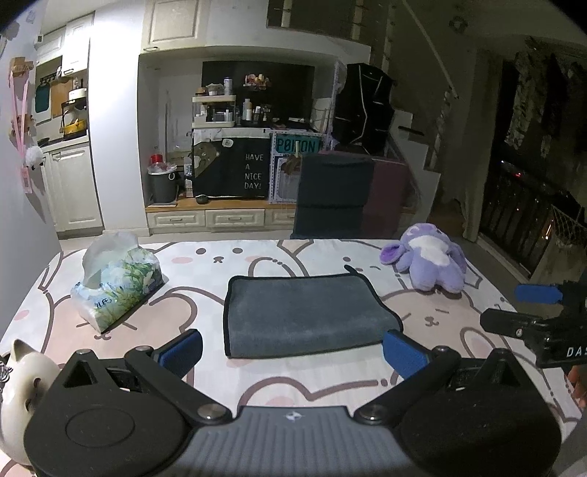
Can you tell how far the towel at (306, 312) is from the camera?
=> Somewhere near 0.48 m.
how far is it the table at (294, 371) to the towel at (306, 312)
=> About 0.12 m apart.
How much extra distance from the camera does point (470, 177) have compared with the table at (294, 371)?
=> My estimate is 2.12 m.
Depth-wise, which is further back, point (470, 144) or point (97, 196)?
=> Point (470, 144), it's more distant.
